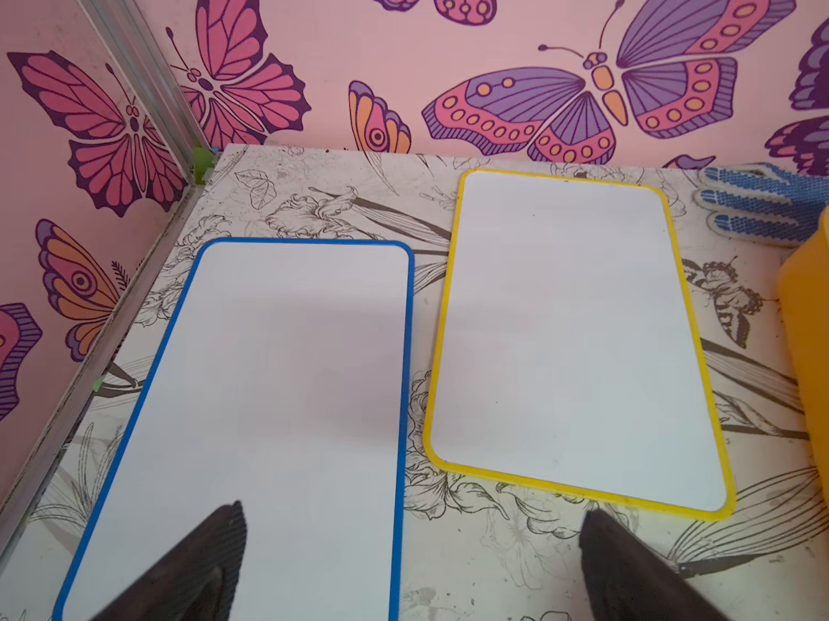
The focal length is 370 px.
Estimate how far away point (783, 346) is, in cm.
30.2
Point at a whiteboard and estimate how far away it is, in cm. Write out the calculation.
Position in the image: (268, 421)
Edge pixels: (124, 437), (404, 451)
Apparent span = √((404 − 124)² + (451 − 437)²) = 280 px
Actual span ≈ 21.1 cm
Distance from the camera = focal length × actual span ÷ apparent span = 370 × 21.1 ÷ 280 = 27.9 cm
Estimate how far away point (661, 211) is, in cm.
37.2
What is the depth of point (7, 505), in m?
0.291
